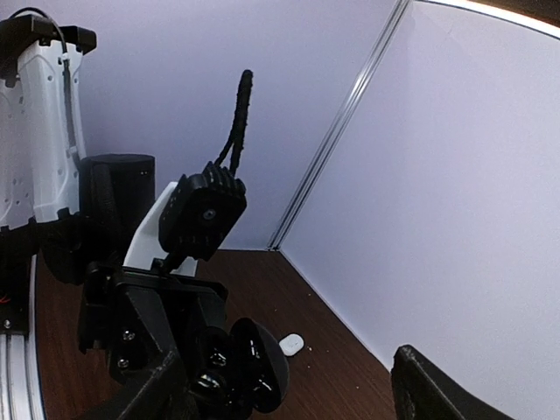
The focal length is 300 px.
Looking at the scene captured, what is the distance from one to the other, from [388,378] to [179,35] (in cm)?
89.5

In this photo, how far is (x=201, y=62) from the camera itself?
56.0 centimetres

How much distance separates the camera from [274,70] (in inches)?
26.43

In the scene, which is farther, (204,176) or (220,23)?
(220,23)

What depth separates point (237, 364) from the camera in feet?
0.401

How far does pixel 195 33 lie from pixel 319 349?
730 mm

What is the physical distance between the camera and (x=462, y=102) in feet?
2.065

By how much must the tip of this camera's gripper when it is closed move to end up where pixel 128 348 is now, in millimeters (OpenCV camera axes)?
(-90, 25, 47)

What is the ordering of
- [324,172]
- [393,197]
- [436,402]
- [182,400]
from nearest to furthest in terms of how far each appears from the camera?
[436,402] → [182,400] → [393,197] → [324,172]

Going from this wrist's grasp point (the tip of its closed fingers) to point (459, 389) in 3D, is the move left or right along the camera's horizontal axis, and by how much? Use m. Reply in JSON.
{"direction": "right", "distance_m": 0.045}

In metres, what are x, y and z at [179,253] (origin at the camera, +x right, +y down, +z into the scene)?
(-0.059, 0.026, 0.160)

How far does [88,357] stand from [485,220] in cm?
80.8

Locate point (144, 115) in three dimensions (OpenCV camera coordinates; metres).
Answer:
(-0.291, -0.194, 0.552)

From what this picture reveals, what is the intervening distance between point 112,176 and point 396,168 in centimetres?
70.7

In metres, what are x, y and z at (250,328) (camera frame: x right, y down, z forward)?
(-0.016, 0.057, 0.131)

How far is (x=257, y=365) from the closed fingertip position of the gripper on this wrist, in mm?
35

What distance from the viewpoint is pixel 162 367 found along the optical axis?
3.02 inches

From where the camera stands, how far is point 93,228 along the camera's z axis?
0.226 metres

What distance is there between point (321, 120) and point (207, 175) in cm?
76.7

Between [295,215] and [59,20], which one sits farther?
[295,215]

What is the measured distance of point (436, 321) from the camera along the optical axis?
0.612m

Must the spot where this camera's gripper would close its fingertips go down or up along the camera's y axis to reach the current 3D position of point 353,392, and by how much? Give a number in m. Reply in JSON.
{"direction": "down", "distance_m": 0.332}

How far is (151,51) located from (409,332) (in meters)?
0.859

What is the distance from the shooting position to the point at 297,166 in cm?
90.6

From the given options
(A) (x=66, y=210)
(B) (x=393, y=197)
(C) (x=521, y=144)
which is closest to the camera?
(A) (x=66, y=210)

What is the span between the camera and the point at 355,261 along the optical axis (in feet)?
2.623

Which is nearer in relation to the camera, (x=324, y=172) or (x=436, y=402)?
(x=436, y=402)
